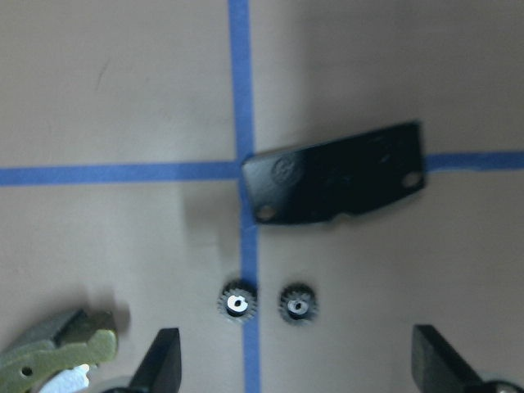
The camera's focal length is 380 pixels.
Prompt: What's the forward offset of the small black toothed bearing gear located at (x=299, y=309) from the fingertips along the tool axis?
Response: Roughly 4.8 cm ahead of the tips.

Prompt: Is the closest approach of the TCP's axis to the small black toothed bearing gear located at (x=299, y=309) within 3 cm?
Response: Yes.

